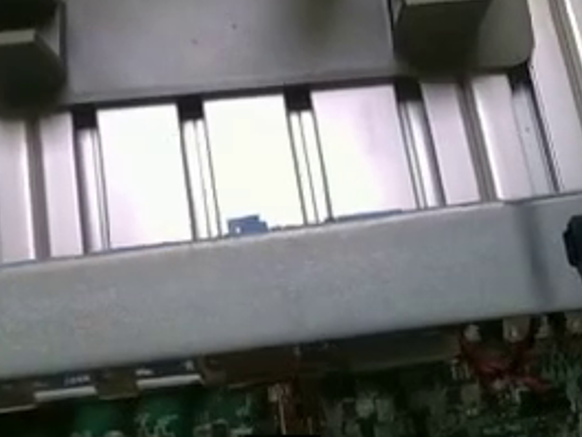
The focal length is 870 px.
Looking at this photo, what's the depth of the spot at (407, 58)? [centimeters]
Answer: around 31.2 centimeters
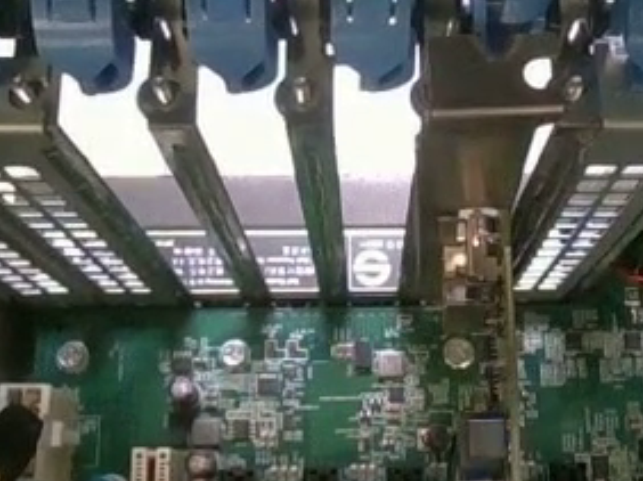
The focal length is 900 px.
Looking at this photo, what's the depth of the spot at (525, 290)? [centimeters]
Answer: around 22.6 centimeters
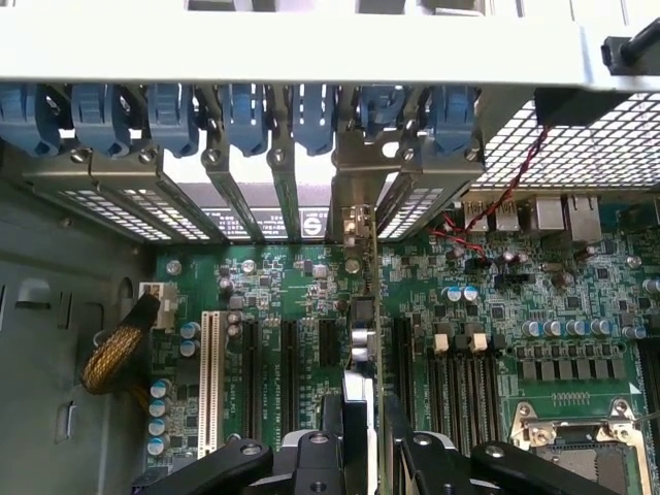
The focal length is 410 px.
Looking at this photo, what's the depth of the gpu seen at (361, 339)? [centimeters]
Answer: around 15.1 centimeters
